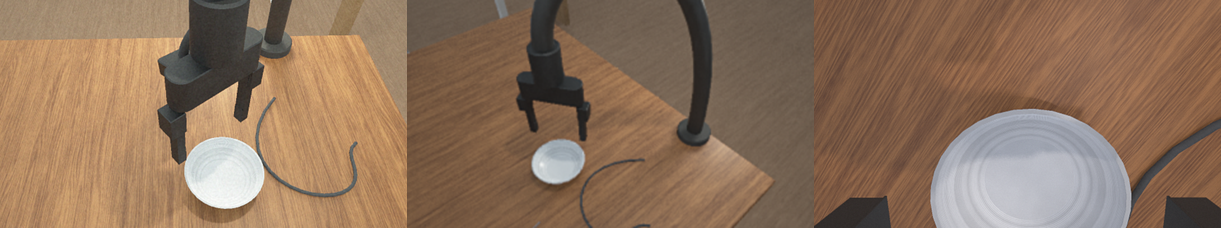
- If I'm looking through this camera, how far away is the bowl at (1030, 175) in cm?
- 19.6 cm.
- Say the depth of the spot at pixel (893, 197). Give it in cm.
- 20.9 cm.
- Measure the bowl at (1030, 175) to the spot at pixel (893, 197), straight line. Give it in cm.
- 11.4 cm.
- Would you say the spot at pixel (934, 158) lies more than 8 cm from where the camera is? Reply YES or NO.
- YES.
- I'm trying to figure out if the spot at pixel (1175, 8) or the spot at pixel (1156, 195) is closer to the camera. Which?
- The spot at pixel (1175, 8).
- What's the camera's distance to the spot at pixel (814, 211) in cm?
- 21.5 cm.
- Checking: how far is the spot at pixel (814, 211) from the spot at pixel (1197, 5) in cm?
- 33.0 cm.
